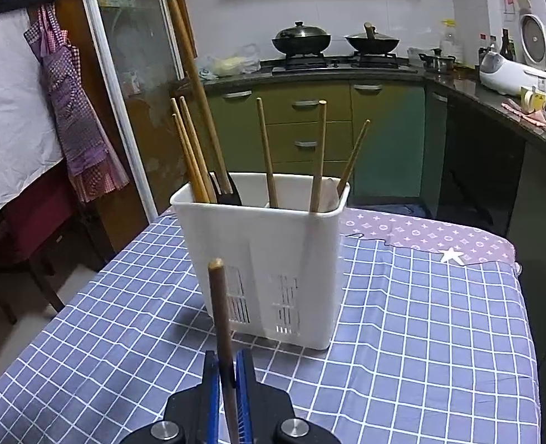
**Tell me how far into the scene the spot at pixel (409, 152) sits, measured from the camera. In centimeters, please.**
Approximately 176.3 cm

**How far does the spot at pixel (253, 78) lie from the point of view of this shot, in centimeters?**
Approximately 163.6 cm

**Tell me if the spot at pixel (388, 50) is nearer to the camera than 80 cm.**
Nope

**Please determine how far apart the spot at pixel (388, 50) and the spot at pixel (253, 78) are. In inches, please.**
Approximately 31.0 in

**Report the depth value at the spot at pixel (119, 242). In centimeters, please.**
Approximately 155.2 cm

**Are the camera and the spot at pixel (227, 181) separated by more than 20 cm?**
Yep

